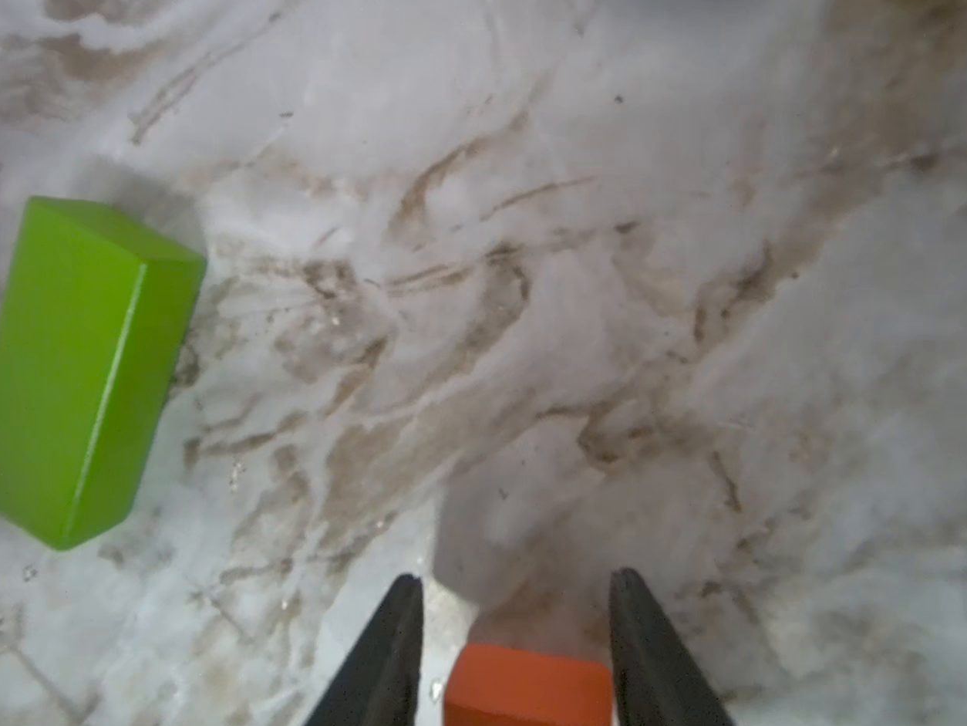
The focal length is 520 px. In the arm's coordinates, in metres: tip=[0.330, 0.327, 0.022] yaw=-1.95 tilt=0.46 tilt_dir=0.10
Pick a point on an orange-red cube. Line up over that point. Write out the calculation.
Orange-red cube: at (527, 705)
Spot straight below the gripper: (527, 586)
Error right in the picture ≈ 0.005 m
Error up in the picture ≈ -0.007 m
Picture right, in the arm's axes = (cos(yaw), sin(yaw)) = (cos(-1.95), sin(-1.95)) = (-0.370, -0.929)
Picture up, in the arm's axes = (-sin(yaw), cos(yaw)) = (0.929, -0.370)
Move = error right · picture right + error up · picture up = 0.005 · (-0.370, -0.929) + (-0.007) · (0.929, -0.370) = (-0.008, -0.002) m
Goal = tip + move = (0.330, 0.327) + (-0.008, -0.002) = (0.322, 0.325) m
Distance to move = √((-0.008)² + (-0.002)²) = 0.008 m
Lined up to begin with (within 0.02 m)? 0.008 < 0.02, so yes
